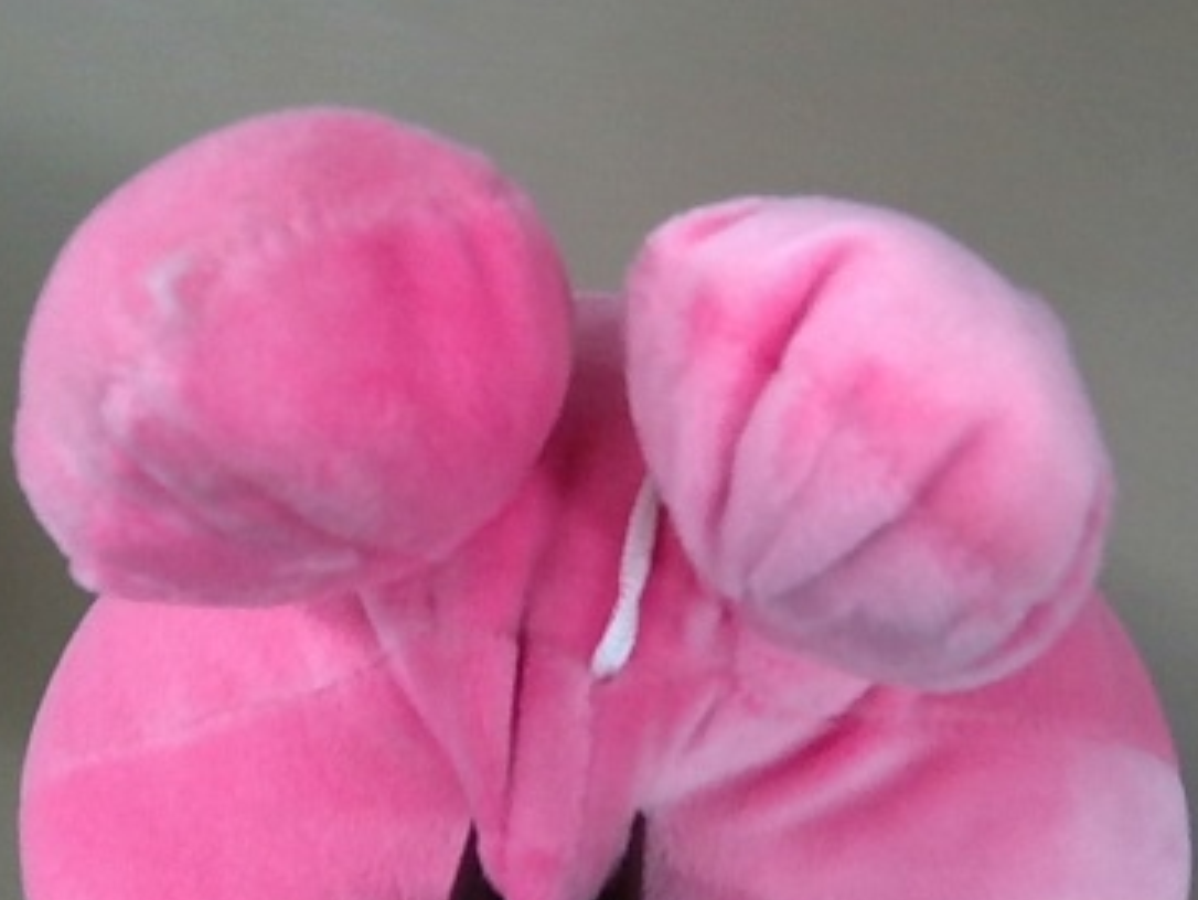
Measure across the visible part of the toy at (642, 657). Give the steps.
Real size: about 14.2 cm
Opposite edges: (59, 663), (1131, 653)
Size in the image = sqrt((1131 - 59)^2 + (663 - 653)^2) = 1072 px
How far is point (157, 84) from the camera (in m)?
0.358
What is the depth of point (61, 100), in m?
0.359
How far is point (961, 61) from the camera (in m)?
0.353
